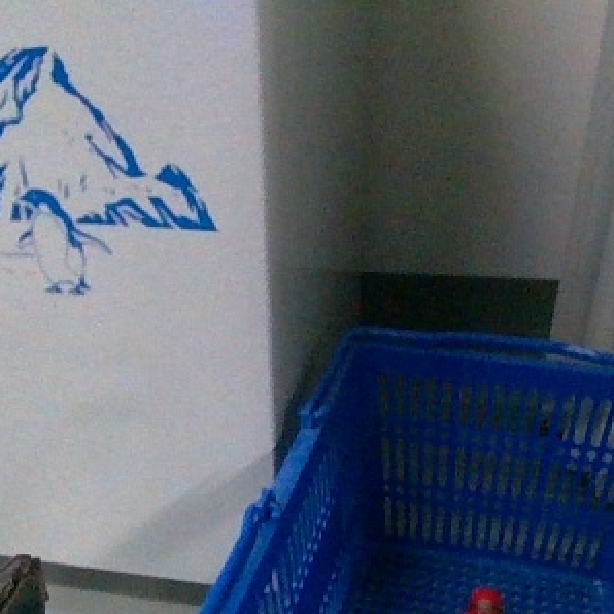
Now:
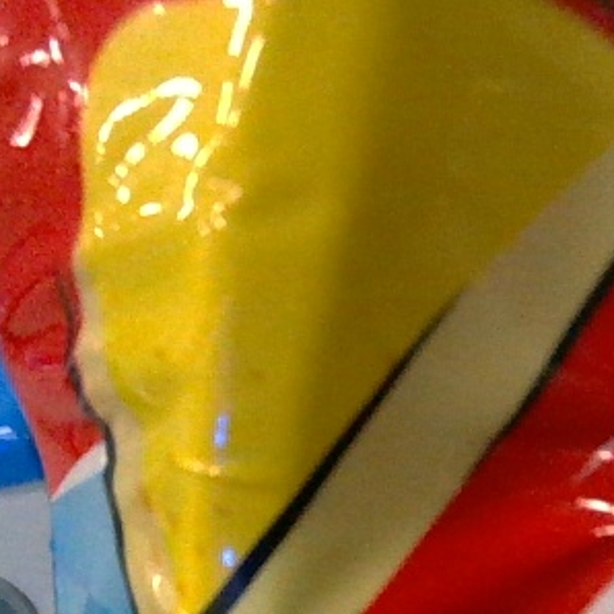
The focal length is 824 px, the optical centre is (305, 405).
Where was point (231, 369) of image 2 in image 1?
out of view
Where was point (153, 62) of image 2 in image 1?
out of view
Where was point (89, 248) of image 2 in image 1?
out of view
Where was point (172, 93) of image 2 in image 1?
out of view
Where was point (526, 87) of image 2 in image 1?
out of view
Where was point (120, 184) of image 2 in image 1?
out of view
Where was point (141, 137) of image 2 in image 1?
out of view
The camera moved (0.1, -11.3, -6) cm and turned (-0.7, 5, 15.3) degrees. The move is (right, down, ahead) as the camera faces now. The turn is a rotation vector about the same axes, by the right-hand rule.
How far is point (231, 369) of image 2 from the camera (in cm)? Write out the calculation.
Match in image 1: out of view, so can't triangulate
Depth by eye ~ 6.1 cm
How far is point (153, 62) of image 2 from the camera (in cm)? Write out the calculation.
Match in image 1: out of view, so can't triangulate
Depth by eye ~ 6.1 cm
